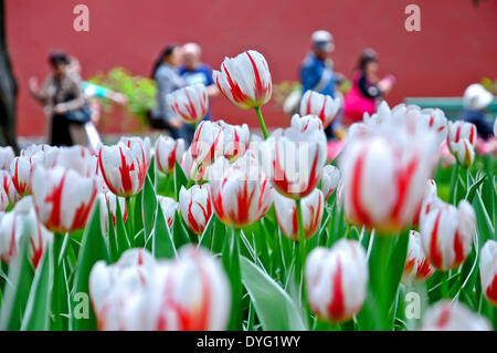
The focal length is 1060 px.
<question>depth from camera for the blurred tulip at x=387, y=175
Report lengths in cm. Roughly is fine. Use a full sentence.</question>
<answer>The camera is separated from the blurred tulip at x=387, y=175 by 72 cm.</answer>
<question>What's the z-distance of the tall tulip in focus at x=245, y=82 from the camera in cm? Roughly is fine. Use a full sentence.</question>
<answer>The tall tulip in focus at x=245, y=82 is at a depth of 125 cm.</answer>
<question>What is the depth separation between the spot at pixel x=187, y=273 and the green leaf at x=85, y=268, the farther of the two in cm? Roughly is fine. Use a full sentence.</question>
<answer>The green leaf at x=85, y=268 sits deeper in the scene than the spot at pixel x=187, y=273, by 28 cm.</answer>
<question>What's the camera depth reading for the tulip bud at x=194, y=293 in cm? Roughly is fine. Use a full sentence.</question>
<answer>From the lens, the tulip bud at x=194, y=293 is about 69 cm away.</answer>
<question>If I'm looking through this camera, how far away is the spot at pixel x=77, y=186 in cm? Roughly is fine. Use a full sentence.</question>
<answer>The spot at pixel x=77, y=186 has a depth from the camera of 87 cm.</answer>
